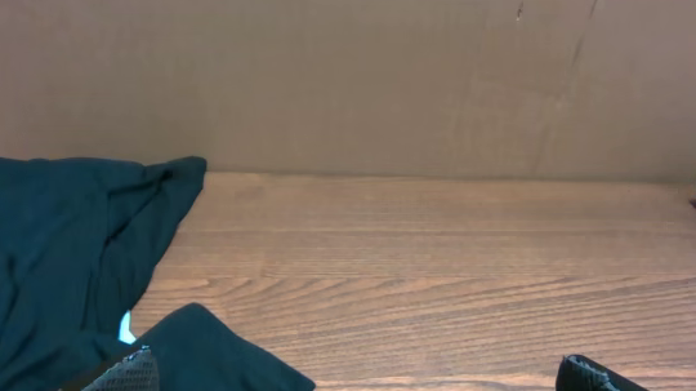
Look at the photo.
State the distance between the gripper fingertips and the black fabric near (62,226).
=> The fingertips are 16.1 in from the black fabric near (62,226).
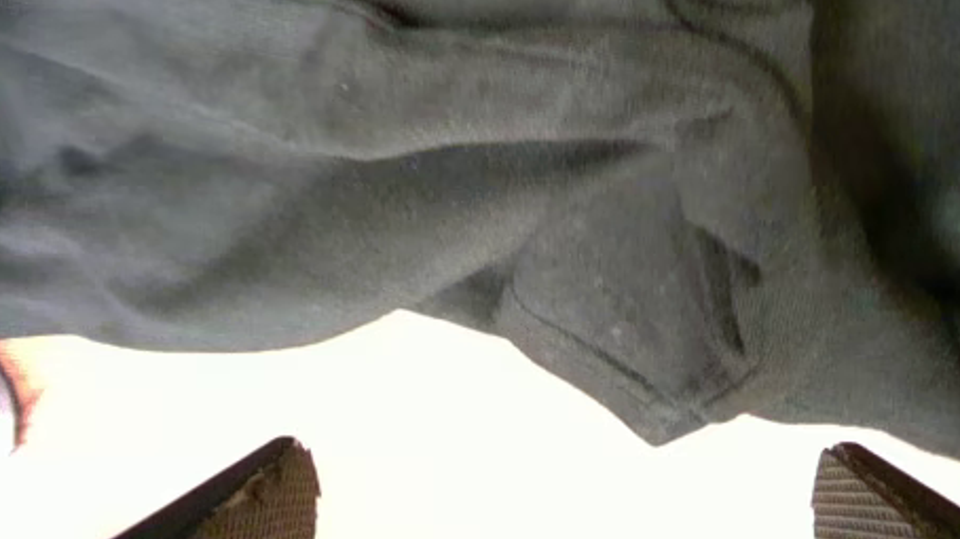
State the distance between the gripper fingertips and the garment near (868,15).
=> The fingertips are 4.5 in from the garment.
